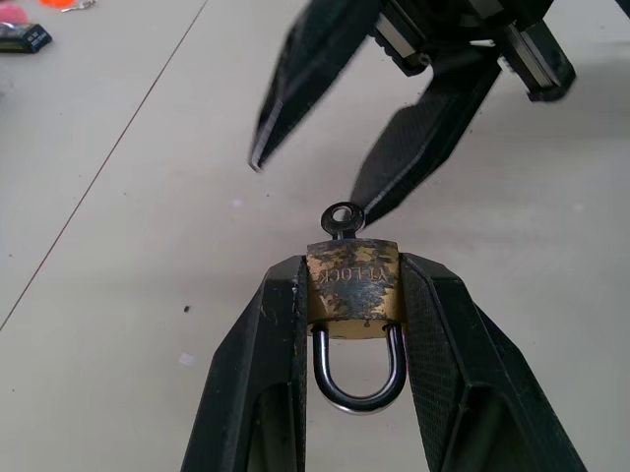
**Which is closest to the camera between point [478, 356] and the brass padlock at [353, 291]?**
point [478, 356]

**From this vantage point, how far off is point [469, 234]? (Unit: cm) A rough figure will do. Just the number.**
19

**Depth check: which is nearer the camera, point [457, 106] or point [421, 408]?**
point [421, 408]

**camera to point [437, 334] longer than camera to point [424, 59]?**
No

**What distance is point [399, 139] from the camera at? (Unit: cm) A rough figure will do. Just the number.**
13

